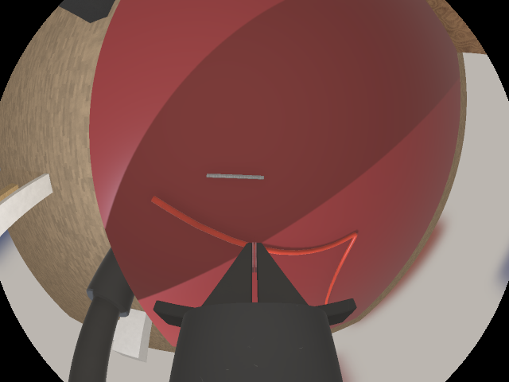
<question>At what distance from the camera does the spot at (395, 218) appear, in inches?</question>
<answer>The depth is 8.4 inches.</answer>
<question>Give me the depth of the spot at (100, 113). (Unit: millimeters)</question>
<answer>The camera is 89 millimeters from the spot at (100, 113).</answer>
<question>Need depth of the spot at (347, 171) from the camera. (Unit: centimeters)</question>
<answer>It's 15.4 centimeters away.</answer>
